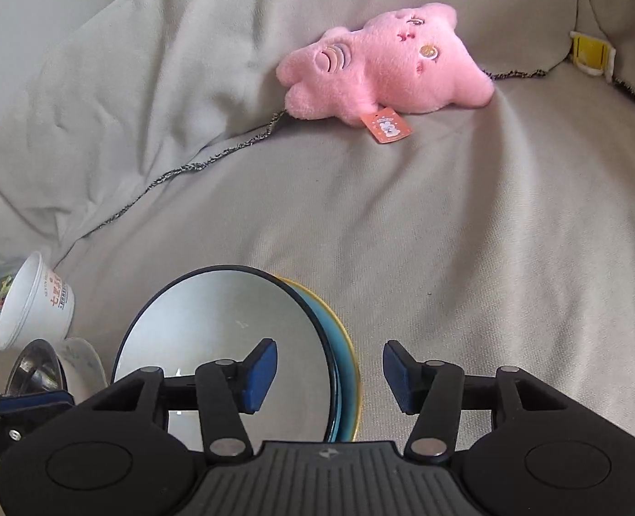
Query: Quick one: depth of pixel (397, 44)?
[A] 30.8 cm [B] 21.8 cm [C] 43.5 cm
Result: [A]
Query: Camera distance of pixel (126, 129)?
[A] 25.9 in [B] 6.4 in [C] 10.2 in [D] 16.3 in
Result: [D]
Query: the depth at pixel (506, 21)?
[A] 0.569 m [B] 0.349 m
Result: [B]
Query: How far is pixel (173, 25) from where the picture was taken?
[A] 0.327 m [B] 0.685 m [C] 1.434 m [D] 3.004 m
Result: [A]
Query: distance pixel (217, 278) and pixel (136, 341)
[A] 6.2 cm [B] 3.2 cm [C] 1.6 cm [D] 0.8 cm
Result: [A]
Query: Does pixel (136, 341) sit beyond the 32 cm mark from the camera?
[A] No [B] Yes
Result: [A]
